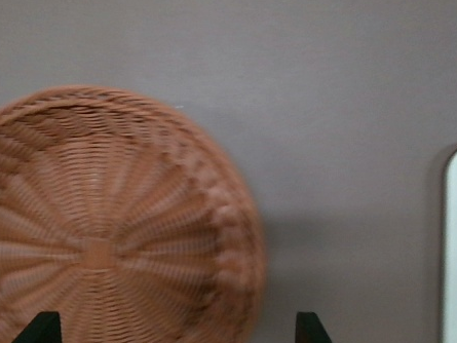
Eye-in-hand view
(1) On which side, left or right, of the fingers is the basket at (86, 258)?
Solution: left
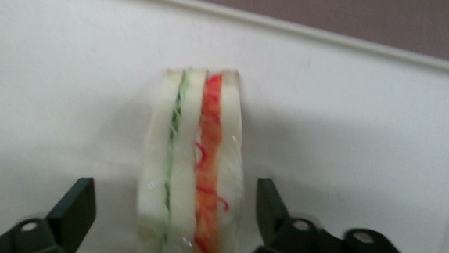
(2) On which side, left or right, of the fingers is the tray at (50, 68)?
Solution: left
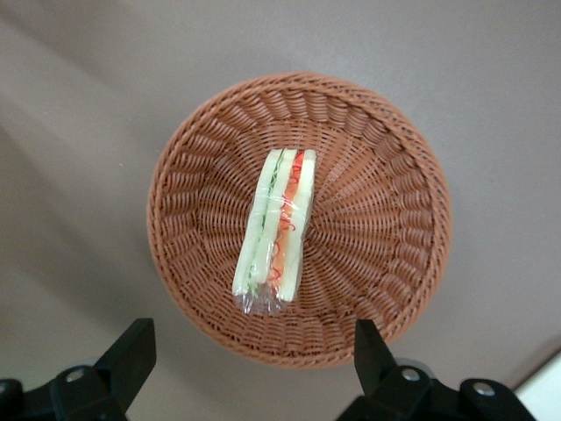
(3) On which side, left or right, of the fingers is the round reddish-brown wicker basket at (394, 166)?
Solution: right
